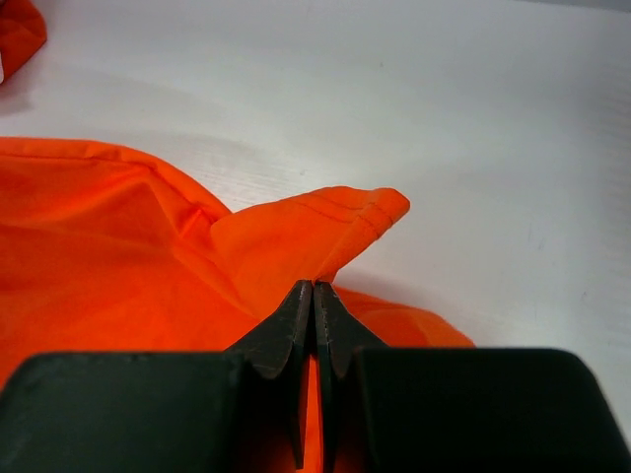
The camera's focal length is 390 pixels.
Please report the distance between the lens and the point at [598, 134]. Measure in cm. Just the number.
32.7

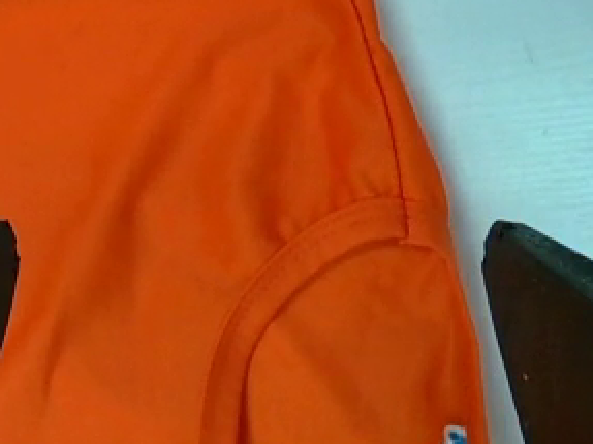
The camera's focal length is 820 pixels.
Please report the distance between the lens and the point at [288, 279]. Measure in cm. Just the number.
29.4

